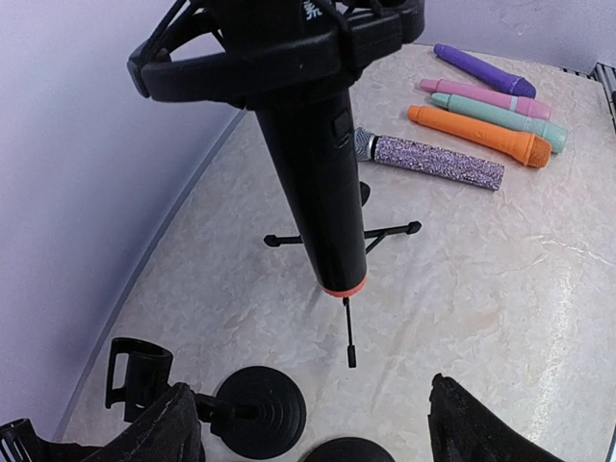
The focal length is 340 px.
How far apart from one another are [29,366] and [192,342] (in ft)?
0.911

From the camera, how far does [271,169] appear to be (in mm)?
546

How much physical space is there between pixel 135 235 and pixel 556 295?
2.050ft

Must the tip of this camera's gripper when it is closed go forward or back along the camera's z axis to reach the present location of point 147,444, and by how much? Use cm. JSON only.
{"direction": "back", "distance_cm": 3.2}

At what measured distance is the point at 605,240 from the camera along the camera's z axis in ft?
1.116

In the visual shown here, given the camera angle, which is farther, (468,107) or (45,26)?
(468,107)

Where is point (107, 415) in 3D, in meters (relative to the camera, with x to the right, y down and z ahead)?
(-0.299, 0.273, 0.393)

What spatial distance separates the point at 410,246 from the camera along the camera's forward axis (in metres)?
0.418

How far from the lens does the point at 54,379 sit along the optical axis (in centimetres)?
40.6

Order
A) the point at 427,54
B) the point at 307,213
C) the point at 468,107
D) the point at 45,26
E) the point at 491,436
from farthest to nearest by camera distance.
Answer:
the point at 427,54
the point at 468,107
the point at 45,26
the point at 307,213
the point at 491,436

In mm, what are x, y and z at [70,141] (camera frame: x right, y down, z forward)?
(-328, -123, 378)

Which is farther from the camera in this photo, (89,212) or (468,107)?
(468,107)

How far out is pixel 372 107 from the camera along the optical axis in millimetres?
566

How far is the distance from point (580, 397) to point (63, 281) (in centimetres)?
69.4

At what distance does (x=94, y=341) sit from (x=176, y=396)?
52.9 centimetres

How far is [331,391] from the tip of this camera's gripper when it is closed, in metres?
0.290

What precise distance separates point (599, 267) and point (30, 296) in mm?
770

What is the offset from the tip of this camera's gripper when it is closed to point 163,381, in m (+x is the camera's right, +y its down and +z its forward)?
(-0.091, 0.042, 0.089)

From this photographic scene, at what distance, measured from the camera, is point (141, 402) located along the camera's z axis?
0.169 metres

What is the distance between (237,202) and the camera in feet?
1.738

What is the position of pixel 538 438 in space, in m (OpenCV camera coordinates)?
(0.247, 0.222, 0.260)

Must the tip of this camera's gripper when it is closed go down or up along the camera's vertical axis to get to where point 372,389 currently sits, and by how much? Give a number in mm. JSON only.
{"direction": "down", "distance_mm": 122}

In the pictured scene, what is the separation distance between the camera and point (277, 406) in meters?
0.341

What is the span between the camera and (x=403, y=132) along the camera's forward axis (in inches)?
20.41

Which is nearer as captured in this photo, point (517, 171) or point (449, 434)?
point (449, 434)

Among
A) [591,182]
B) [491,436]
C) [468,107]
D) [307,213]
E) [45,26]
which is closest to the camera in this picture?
[491,436]

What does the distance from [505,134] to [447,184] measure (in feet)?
0.397
